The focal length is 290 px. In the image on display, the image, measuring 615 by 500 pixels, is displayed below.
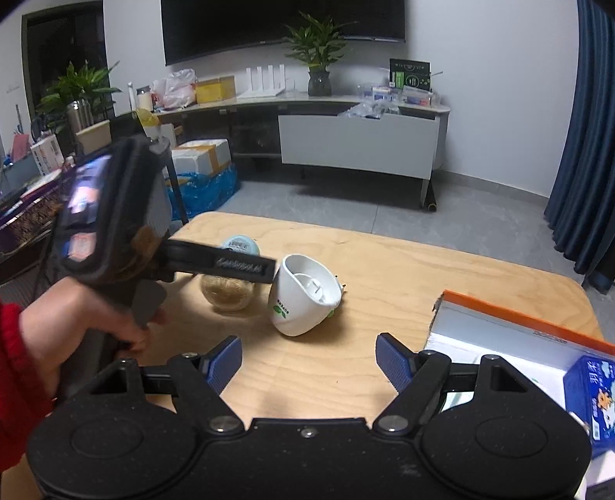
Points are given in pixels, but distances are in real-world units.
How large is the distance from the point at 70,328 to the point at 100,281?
0.034 meters

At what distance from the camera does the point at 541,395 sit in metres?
0.050

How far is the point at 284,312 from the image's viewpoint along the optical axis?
0.214 m

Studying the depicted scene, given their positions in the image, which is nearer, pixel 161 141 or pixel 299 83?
pixel 161 141

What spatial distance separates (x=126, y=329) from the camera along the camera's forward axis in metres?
0.144

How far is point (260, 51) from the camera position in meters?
1.257

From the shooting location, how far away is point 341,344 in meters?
0.228

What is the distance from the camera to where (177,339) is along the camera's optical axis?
23.5cm

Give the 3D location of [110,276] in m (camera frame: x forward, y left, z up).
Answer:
(0.121, 0.099, -0.011)

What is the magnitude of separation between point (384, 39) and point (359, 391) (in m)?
1.392

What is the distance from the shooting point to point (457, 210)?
117.5cm

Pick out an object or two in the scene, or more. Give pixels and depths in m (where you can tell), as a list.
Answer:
- blue packet [592,400]
- jar [231,287]: 0.239 m

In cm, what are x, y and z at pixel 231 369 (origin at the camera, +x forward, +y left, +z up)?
(10.5, 3.0, -4.7)

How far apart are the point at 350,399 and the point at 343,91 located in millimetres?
1447

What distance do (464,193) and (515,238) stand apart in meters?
0.401

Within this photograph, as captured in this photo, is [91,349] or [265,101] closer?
[91,349]

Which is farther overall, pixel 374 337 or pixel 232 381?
pixel 374 337

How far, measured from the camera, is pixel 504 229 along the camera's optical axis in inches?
41.39
